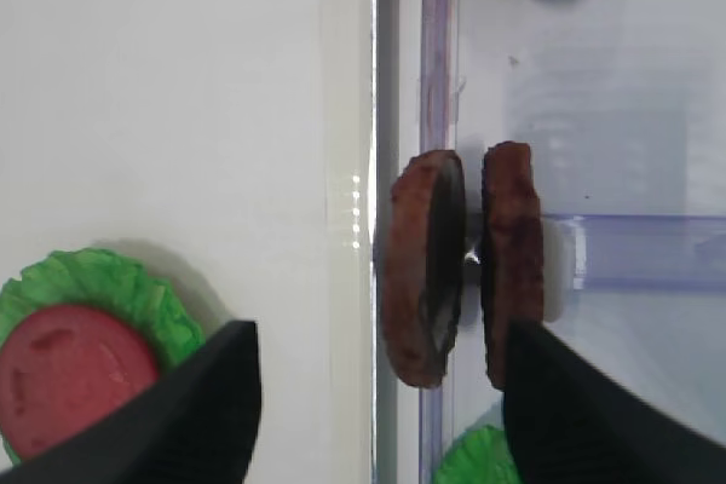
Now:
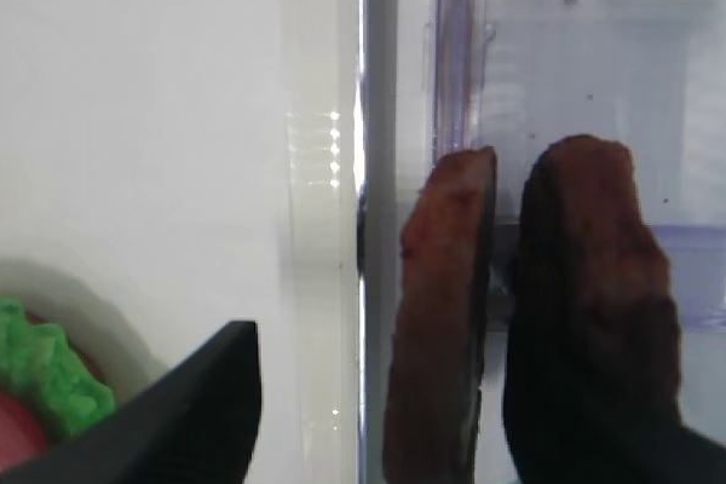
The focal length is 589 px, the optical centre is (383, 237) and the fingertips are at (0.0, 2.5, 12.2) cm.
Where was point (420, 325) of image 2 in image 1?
[401, 234]
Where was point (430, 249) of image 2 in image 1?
[406, 194]
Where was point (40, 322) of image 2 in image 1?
[153, 279]
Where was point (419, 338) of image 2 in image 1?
[400, 241]
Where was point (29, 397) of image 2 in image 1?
[144, 331]
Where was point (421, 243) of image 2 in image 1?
[402, 192]
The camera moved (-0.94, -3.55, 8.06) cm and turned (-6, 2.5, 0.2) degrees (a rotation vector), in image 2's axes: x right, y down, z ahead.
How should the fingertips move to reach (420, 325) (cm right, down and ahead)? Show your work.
In image 1: (401, 234)
Lens distortion: small
With the camera's turn undone = (401, 234) rotated by (6, -2.5, -0.2) degrees = (375, 172)
Shift in y = 172 - 325 = -153 px
Pixels from centre = 172 - 237 = -65 px
Depth = (focal length × move down - pixels from centre × move ahead) / shift = (589 × (-3.55) - (-65) × 8.06) / (-153) = (-2090.95 - (-523.9)) / (-153) = -1567.05 / (-153) = 10.2 cm
Right of the camera = (x - centre x) × depth / focal length = (420 - 383) × 10.2 / 589 = 0.6 cm
Down from the camera = (y - centre y) × depth / focal length = (325 - 237) × 10.2 / 589 = 1.5 cm
From the fingertips = (right, down, depth) - fingertips = (0.6, 1.5, 10.2) - (0.0, 2.5, 12.2) = (0.6, -1.0, -2.0) cm
If I closed now, would that point be between the fingertips? maybe
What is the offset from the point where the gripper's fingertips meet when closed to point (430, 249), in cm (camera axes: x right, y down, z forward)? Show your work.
In image 1: (406, 194)
Lens distortion: small
With the camera's turn undone = (406, 194) rotated by (6, -2.5, -0.2) degrees = (380, 131)
Shift in y = 131 - 249 = -118 px
Pixels from centre = 131 - 237 = -106 px
Depth = (focal length × move down - pixels from centre × move ahead) / shift = (589 × (-3.55) - (-106) × 8.06) / (-118) = (-2090.95 - (-854.36)) / (-118) = -1236.59 / (-118) = 10.5 cm
Right of the camera = (x - centre x) × depth / focal length = (430 - 383) × 10.5 / 589 = 0.8 cm
Down from the camera = (y - centre y) × depth / focal length = (249 - 237) × 10.5 / 589 = 0.2 cm
From the fingertips = (right, down, depth) - fingertips = (0.8, 0.2, 10.5) - (0.0, 2.5, 12.2) = (0.8, -2.3, -1.7) cm
If I closed now, would that point be between the fingertips? no
